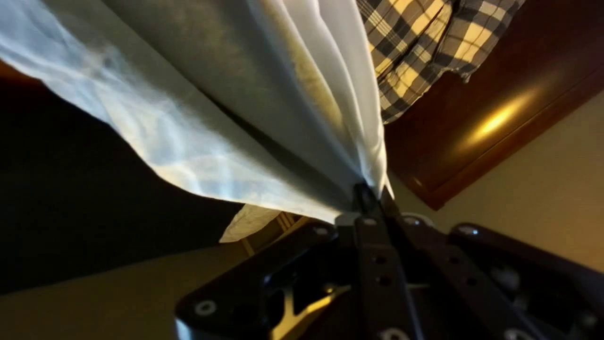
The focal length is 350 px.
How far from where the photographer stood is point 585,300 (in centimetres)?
9.0

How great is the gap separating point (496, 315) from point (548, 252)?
0.158 feet

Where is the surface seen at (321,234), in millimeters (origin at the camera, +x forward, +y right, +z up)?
(118, 6, -21)

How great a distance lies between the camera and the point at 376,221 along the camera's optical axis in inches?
5.03

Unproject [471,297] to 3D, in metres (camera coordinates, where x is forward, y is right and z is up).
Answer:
(0.081, 0.039, -0.029)

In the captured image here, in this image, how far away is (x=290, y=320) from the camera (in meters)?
0.109

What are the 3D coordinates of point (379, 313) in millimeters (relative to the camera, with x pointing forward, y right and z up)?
(75, 16, -31)

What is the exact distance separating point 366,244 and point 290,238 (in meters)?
0.026

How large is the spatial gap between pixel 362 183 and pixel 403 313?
93 mm

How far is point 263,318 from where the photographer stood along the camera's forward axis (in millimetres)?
87

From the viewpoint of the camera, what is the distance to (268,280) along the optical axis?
9.6 centimetres

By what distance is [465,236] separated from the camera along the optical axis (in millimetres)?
116

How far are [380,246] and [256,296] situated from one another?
0.128 feet

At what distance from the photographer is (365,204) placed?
144 millimetres

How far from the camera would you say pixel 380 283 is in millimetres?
88

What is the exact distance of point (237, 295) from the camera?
0.294 feet
